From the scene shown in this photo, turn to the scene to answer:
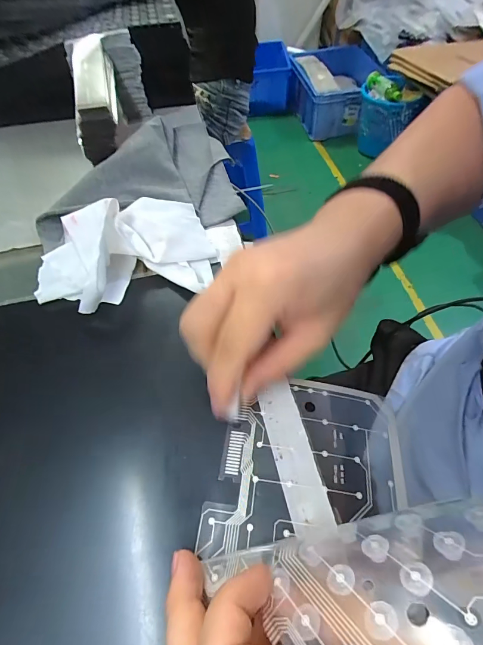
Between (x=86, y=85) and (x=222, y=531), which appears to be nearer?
(x=222, y=531)

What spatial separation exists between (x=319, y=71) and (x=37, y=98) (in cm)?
240.1

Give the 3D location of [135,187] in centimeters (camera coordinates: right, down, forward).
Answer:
(-10.1, -12.8, 32.8)

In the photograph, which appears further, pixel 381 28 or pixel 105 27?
pixel 381 28

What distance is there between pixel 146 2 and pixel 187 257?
350 mm

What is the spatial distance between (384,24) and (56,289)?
101.91 inches

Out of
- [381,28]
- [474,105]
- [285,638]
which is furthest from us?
[381,28]

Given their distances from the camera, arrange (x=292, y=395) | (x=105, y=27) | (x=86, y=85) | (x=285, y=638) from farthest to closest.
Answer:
(x=105, y=27), (x=86, y=85), (x=292, y=395), (x=285, y=638)

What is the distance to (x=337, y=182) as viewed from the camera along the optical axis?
6.175ft

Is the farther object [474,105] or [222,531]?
[474,105]

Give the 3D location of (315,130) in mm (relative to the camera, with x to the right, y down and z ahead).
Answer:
(470, -1213, 2193)

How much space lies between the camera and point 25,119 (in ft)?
1.405

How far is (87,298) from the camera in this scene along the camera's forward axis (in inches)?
9.83

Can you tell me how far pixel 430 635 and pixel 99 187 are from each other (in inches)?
14.34

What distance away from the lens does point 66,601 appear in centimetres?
35.5

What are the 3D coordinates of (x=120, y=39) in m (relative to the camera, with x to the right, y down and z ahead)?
(-0.128, -0.300, 0.368)

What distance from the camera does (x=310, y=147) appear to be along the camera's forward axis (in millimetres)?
2126

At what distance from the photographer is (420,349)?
0.445m

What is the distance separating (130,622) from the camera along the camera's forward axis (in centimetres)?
36.1

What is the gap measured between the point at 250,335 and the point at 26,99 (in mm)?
440

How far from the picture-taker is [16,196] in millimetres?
350

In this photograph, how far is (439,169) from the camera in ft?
0.876

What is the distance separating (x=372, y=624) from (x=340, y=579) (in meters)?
0.018
